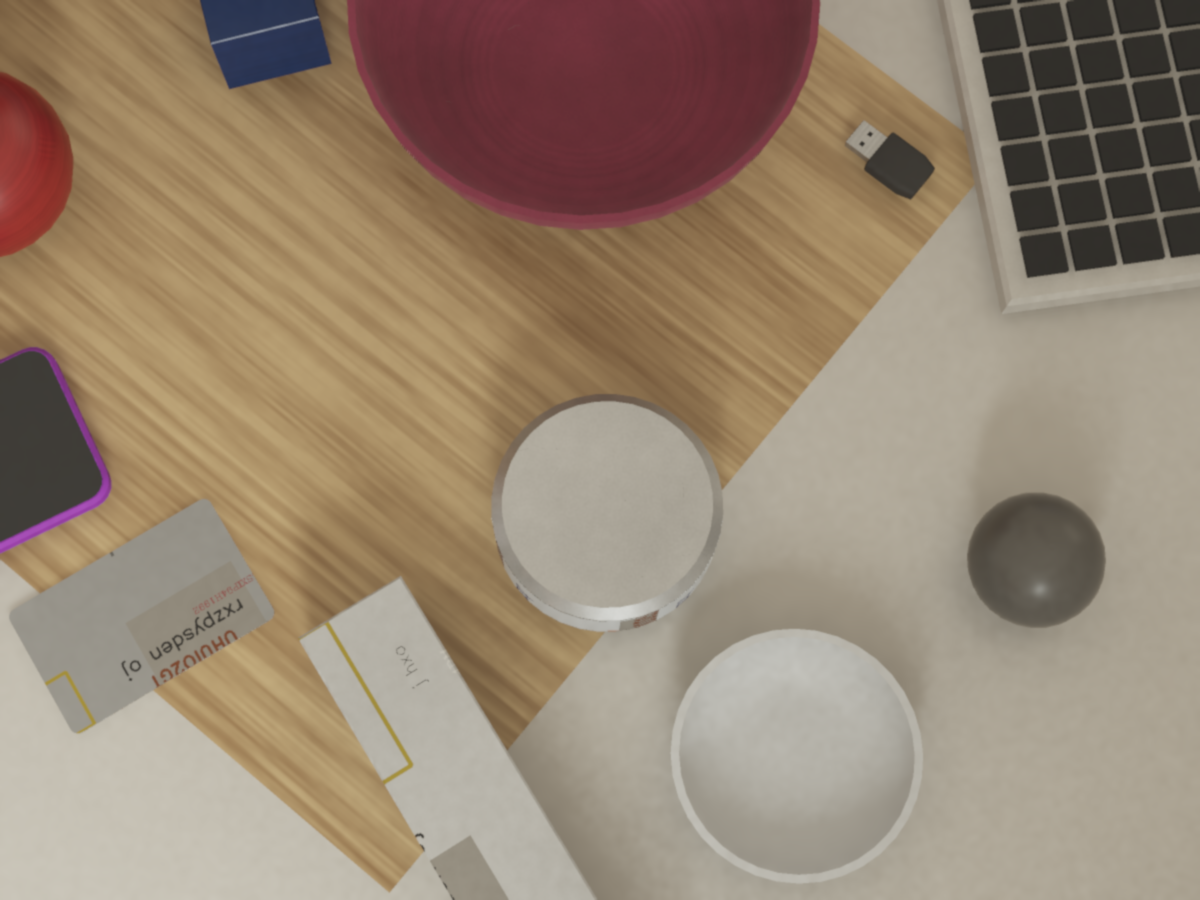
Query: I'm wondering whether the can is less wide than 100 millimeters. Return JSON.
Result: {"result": true}
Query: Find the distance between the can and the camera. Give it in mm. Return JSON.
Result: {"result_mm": 719}
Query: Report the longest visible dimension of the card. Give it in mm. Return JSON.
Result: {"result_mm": 86}
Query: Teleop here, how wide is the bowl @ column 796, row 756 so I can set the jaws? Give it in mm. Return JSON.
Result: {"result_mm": 90}
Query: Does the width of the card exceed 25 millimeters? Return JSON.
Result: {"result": true}
